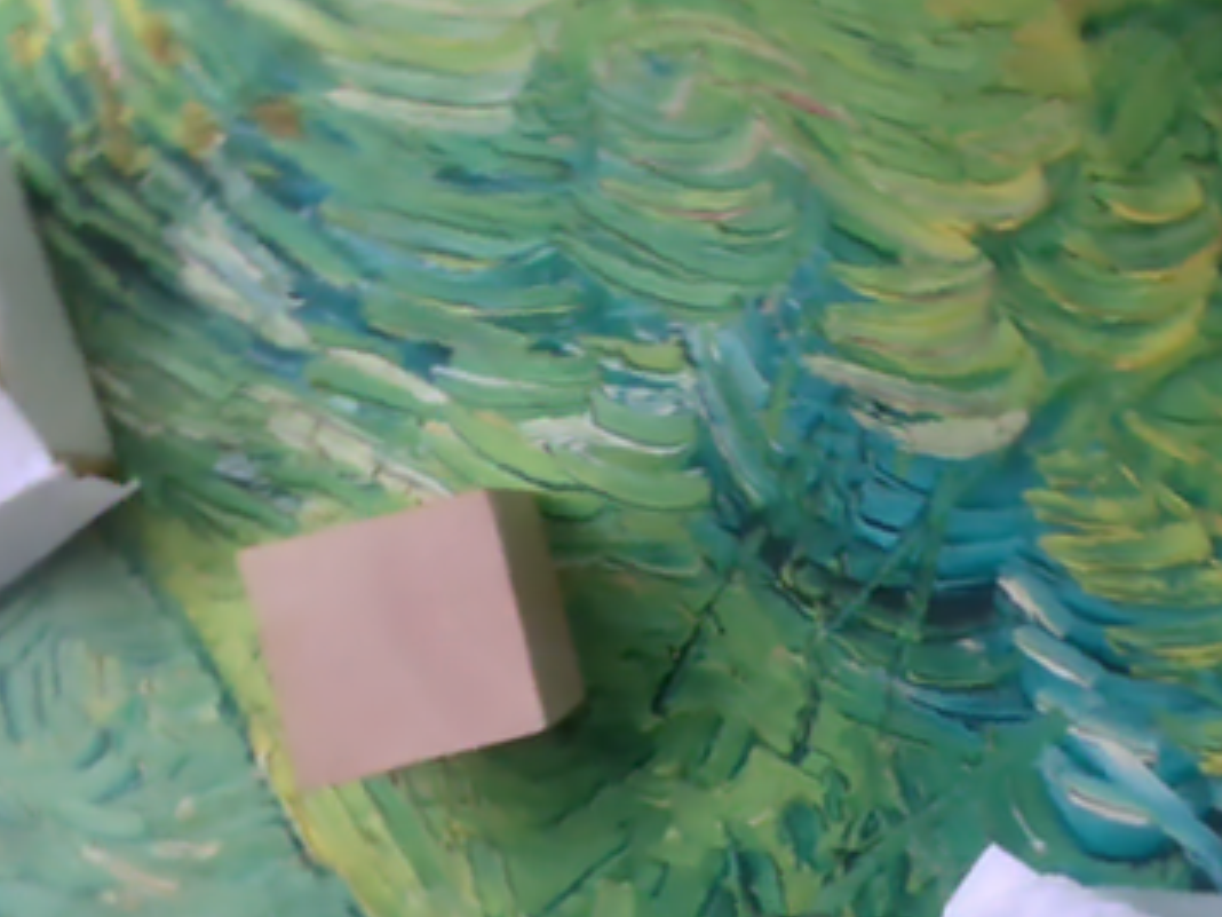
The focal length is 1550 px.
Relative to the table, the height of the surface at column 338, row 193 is 0 in.
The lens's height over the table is 17 in.
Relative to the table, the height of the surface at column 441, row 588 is 2 in.
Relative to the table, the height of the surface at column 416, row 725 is 2 in.
